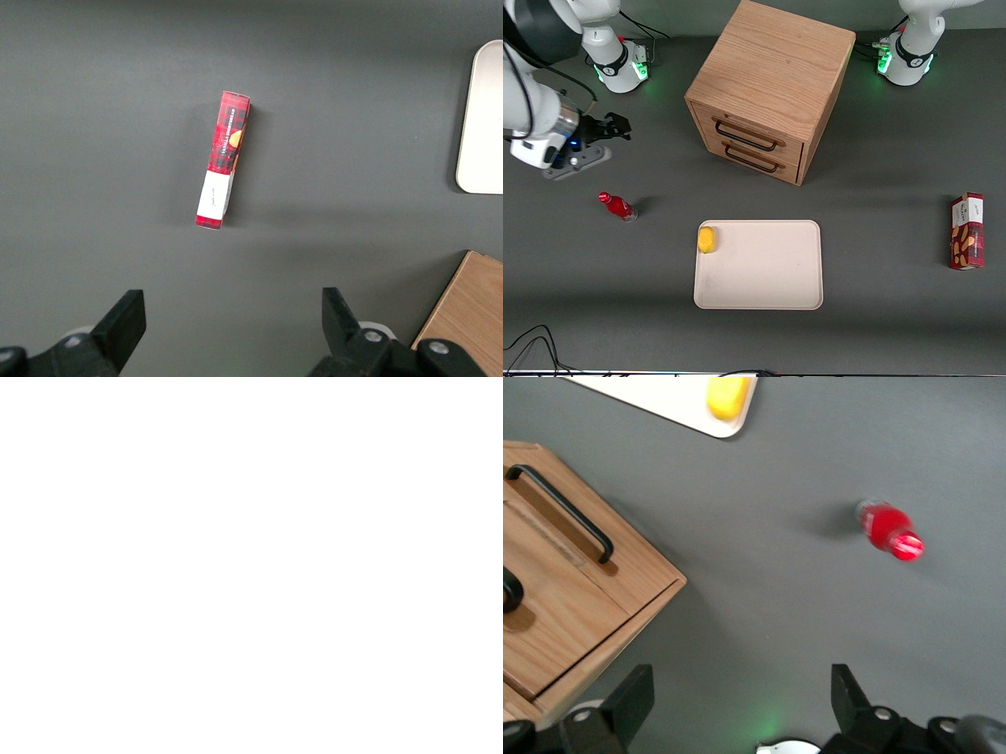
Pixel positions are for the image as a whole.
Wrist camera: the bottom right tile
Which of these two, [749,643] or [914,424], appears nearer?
[914,424]

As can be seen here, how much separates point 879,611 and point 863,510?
18.8 centimetres

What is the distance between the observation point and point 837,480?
463 mm

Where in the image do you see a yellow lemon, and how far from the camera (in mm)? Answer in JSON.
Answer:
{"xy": [726, 398], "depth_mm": 406}

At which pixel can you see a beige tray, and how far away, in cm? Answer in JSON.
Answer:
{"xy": [660, 398], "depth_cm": 45.9}

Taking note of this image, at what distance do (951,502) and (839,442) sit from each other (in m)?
0.189

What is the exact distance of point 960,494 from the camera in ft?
1.449

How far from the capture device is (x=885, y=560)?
492mm

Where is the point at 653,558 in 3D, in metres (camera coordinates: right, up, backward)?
(-0.181, 0.012, -0.524)

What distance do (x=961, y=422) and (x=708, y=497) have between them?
381 millimetres

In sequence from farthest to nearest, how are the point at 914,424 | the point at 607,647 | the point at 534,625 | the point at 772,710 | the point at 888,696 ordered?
the point at 772,710, the point at 888,696, the point at 914,424, the point at 607,647, the point at 534,625

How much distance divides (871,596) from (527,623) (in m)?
0.476

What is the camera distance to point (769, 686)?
617mm

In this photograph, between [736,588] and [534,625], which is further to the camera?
[736,588]

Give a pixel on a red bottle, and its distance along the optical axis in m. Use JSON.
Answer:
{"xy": [890, 527], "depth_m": 0.340}

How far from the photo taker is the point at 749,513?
50.2cm

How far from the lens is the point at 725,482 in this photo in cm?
49.1

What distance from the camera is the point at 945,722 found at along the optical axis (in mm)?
91

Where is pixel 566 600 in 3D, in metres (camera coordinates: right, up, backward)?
(-0.220, -0.040, -0.345)

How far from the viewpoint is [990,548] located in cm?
46.0
